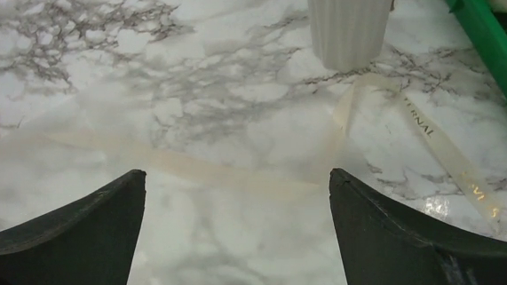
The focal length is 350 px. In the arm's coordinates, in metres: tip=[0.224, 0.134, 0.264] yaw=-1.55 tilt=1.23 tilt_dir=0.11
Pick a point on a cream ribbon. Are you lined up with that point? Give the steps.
Cream ribbon: pixel (187, 167)
Where the gripper would land, going straight down: (298, 227)
Error right in the image ≈ -0.132 m
Error up in the image ≈ 0.075 m
Image right, in the arm's axes = (cos(yaw), sin(yaw)) = (cos(-1.55), sin(-1.55)) = (0.021, -1.000)
Image up, in the arm's axes = (-sin(yaw), cos(yaw)) = (1.000, 0.021)
Move = error right · image right + error up · image up = -0.132 · (0.021, -1.000) + 0.075 · (1.000, 0.021) = (0.072, 0.134) m
New position = tip + move = (0.224, 0.134) + (0.072, 0.134) = (0.296, 0.268) m
Length of the move = √(0.072² + 0.134²) = 0.152 m
Lined up (within 0.02 m)? 0.152 ≥ 0.02, so no
